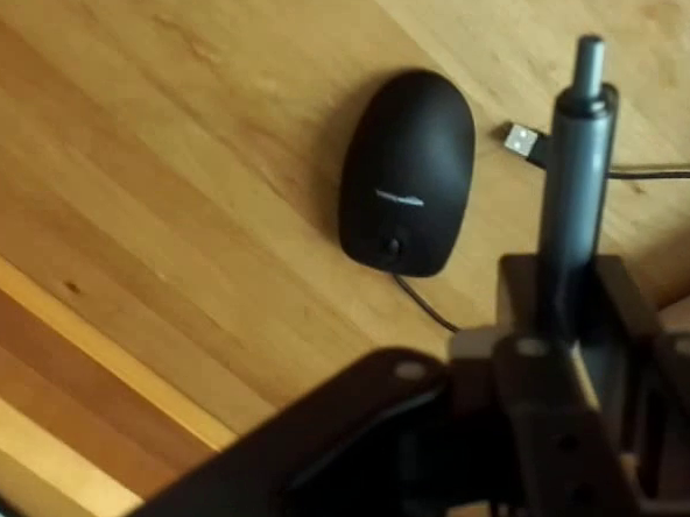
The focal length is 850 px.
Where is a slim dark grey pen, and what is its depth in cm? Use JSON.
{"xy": [586, 106], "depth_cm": 15.1}
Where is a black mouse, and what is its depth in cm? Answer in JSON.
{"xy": [410, 156], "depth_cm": 38.0}
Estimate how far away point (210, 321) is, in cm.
49.1
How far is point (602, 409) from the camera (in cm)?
14.6
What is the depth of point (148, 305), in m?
0.493
